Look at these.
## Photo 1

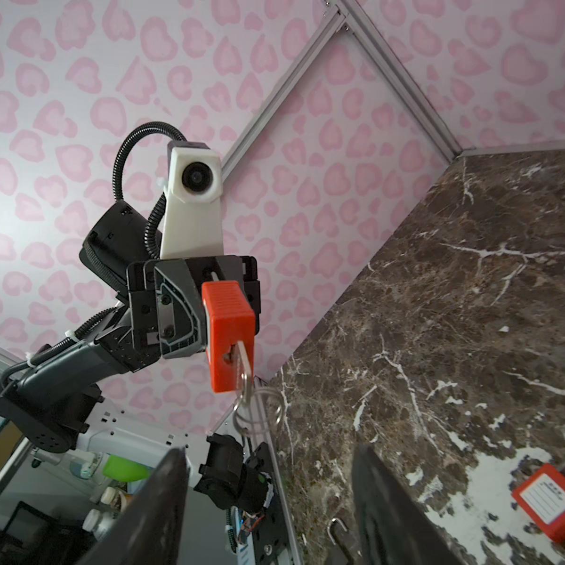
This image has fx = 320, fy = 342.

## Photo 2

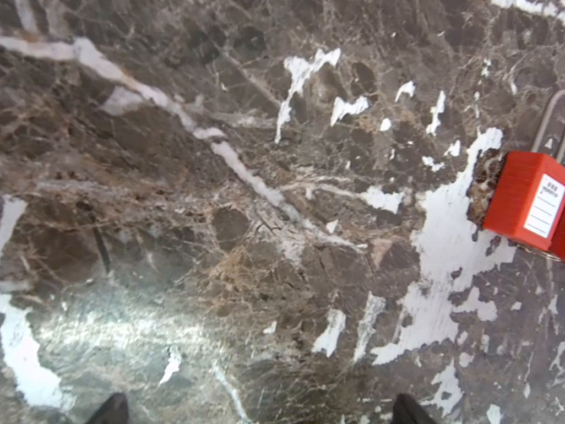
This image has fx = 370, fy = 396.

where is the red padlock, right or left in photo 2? right
